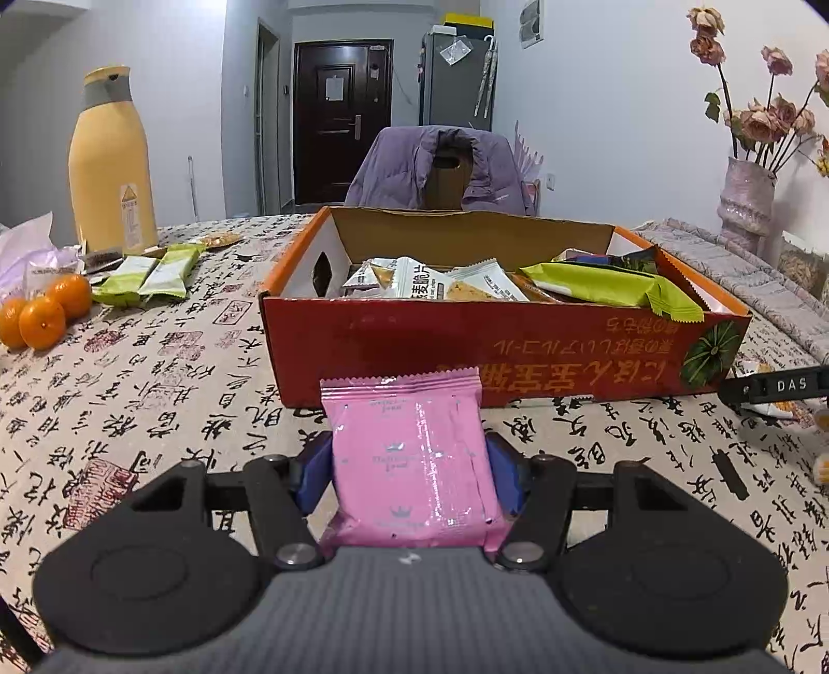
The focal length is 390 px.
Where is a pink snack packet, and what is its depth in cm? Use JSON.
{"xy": [414, 456], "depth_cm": 13.6}
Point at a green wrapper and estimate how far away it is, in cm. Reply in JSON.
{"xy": [611, 288], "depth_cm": 21.9}
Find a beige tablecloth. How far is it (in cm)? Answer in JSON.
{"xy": [170, 373], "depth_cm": 23.6}
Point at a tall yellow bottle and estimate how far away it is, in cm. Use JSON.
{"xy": [111, 161], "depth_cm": 37.7}
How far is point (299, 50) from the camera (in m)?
3.508
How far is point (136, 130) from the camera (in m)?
0.399
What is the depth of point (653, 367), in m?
0.216
